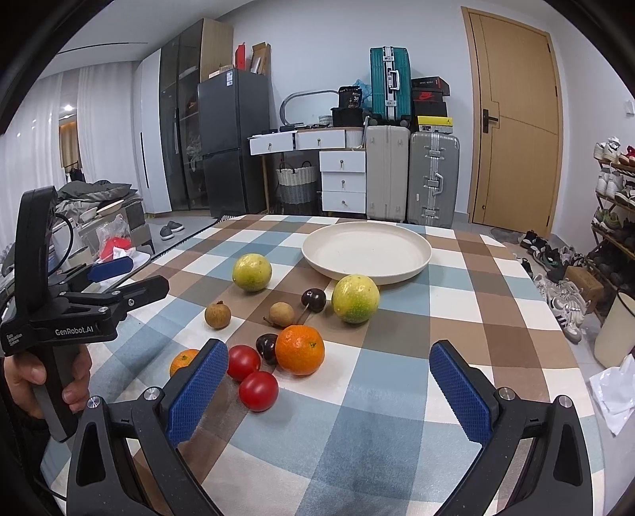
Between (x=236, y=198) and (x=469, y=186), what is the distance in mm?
2109

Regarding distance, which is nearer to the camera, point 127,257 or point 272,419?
point 272,419

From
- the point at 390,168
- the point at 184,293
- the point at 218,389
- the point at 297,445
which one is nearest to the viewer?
the point at 297,445

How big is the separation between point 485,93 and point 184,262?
236.8 centimetres

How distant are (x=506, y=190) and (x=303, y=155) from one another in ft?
6.34

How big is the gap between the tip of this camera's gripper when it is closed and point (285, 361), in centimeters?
6.8

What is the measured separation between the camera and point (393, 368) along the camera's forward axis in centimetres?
19.8

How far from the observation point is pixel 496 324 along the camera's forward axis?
0.754 ft

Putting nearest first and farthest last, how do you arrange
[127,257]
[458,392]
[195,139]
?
[458,392] < [127,257] < [195,139]

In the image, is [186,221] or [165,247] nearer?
[165,247]

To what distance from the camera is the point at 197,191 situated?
2308mm

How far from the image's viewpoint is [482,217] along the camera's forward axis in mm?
1865

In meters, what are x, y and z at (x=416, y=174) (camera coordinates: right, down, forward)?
(0.596, -0.680, 1.481)

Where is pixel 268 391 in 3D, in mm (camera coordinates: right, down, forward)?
(-44, 86, 161)

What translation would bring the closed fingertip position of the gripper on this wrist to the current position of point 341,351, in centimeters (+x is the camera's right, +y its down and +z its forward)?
(1.1, 3.5, 9.1)

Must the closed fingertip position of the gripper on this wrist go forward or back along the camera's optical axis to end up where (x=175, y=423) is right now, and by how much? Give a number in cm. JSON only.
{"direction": "back", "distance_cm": 7.4}

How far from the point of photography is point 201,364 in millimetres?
81

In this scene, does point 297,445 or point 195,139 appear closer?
point 297,445

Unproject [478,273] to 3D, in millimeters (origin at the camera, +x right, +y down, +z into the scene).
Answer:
(231, -2, 327)

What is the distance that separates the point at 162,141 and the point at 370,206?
8.437 ft

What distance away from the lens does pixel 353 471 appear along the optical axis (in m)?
0.12

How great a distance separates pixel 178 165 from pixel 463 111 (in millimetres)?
2929

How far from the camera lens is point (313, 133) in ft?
5.18

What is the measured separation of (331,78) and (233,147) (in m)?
1.08

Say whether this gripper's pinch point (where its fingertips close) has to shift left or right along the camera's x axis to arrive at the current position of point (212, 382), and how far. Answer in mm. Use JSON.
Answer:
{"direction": "left", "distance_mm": 50}

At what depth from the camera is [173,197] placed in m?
2.44

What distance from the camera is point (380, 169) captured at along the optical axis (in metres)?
1.57
